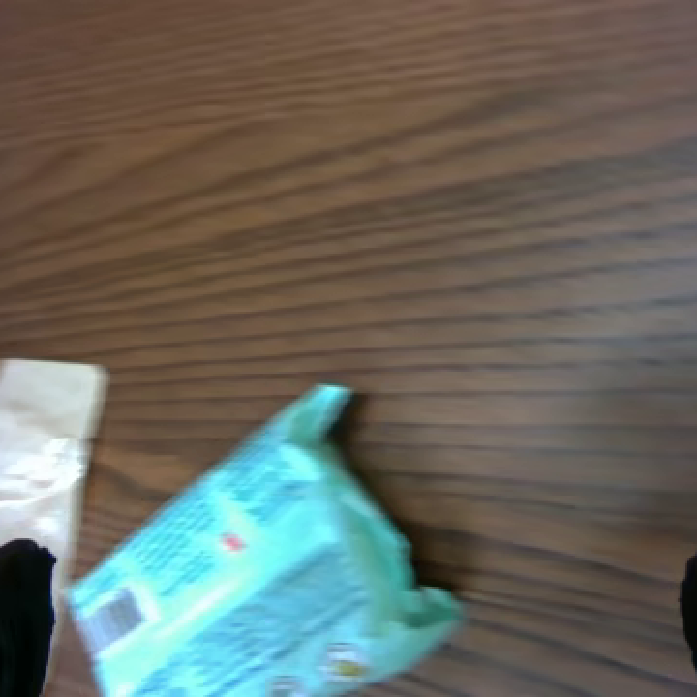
> What left/right and up/down correction puts the small barcode dead ahead of the jaws? In centimetres, please. Answer in JSON. Positive means left and up.
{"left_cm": 8, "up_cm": -8}
> I'd like the distance from the camera to the green packet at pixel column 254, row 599. In centimetres, please. Answer in JSON.
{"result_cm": 16}
> How far do the fingertips need to slide left or right to match up with the green packet? In centimetres, please. Answer in JSON. Use signs: + is left.
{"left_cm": 3}
